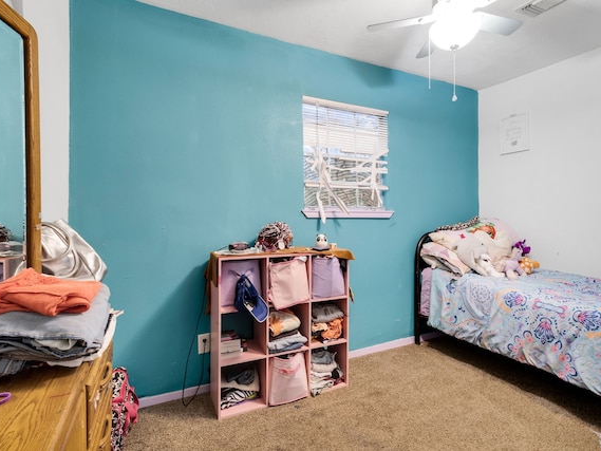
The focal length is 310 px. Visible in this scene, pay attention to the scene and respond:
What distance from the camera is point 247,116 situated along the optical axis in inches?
84.4

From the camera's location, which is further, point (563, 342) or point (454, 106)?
point (454, 106)

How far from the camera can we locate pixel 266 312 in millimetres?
1805

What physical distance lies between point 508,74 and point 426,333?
2.49m

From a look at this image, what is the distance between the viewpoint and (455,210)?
3.04 m

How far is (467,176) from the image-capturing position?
311cm

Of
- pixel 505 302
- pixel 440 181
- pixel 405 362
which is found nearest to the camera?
pixel 505 302

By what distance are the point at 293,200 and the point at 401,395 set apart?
4.87ft

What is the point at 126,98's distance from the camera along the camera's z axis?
185cm

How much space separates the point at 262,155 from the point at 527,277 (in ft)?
7.46

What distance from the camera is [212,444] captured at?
5.15 feet

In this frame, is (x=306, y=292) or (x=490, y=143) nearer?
(x=306, y=292)

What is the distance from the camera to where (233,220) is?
212 centimetres

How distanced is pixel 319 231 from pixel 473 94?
224 centimetres

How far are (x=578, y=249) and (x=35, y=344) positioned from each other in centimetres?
339

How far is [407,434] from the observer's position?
63.7 inches

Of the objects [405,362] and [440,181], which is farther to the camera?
[440,181]

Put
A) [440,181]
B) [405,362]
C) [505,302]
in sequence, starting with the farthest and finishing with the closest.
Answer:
1. [440,181]
2. [405,362]
3. [505,302]

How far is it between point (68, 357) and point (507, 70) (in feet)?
11.5

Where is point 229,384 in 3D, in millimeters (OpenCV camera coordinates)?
(-425, 964, 1890)

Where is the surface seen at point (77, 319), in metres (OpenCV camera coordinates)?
(-0.55, 0.23, 0.79)

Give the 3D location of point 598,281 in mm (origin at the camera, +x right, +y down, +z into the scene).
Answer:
(2195, 412, 2257)

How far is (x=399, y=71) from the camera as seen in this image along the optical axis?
2710mm
